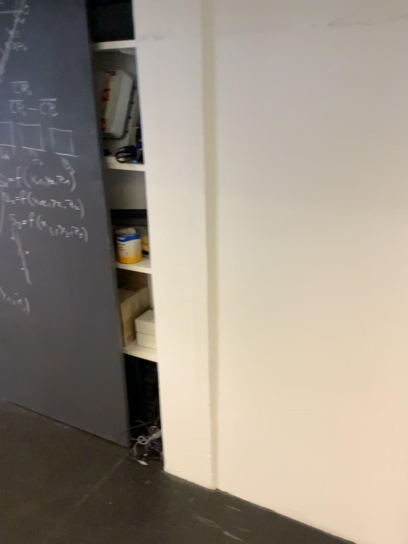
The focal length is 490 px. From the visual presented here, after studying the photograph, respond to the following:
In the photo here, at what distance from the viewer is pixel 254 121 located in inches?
54.7

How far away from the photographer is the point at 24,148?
1898 millimetres

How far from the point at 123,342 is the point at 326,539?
108 centimetres

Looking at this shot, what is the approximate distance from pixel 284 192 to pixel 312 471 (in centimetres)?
99

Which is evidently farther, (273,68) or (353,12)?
(273,68)

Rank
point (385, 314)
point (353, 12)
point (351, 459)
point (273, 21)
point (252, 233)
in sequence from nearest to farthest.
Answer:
1. point (353, 12)
2. point (273, 21)
3. point (385, 314)
4. point (252, 233)
5. point (351, 459)

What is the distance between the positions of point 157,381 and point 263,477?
0.54 metres

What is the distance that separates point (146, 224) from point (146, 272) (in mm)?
257

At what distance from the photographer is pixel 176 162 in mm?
1537

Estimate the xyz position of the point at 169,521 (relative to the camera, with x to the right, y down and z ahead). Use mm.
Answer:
(-129, 933, 1830)

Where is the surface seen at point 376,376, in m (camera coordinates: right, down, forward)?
(0.52, 0.32, 1.48)

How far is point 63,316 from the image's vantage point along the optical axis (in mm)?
2125

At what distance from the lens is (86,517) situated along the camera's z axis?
6.08ft

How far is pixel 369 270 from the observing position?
54.3 inches

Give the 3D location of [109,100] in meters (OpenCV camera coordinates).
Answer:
(-0.35, -0.63, 1.80)

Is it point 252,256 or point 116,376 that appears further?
point 116,376

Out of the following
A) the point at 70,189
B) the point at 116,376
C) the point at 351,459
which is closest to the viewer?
the point at 351,459

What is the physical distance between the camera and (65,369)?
2250 millimetres

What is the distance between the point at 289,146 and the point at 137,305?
1020 millimetres

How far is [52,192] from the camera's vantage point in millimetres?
1911

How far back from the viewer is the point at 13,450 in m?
2.21

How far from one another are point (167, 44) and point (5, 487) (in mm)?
1793

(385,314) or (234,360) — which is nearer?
(385,314)
